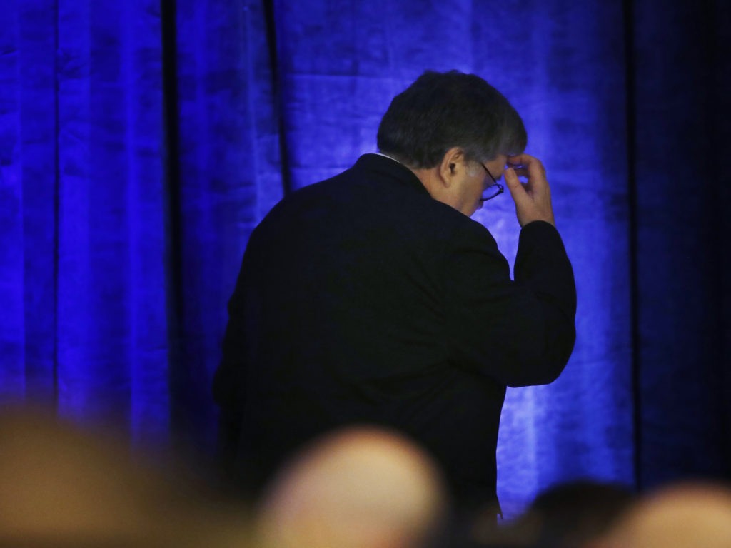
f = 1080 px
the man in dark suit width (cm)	57
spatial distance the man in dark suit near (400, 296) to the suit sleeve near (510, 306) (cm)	19
